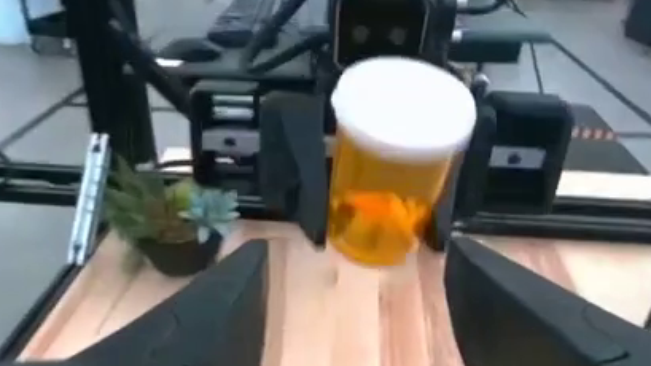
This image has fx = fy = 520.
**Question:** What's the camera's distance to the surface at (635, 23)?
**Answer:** About 441.4 cm from the camera.

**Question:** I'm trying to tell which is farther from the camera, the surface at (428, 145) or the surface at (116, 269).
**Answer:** The surface at (116, 269) is further away.

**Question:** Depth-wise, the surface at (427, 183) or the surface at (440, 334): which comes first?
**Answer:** The surface at (427, 183), it seems.

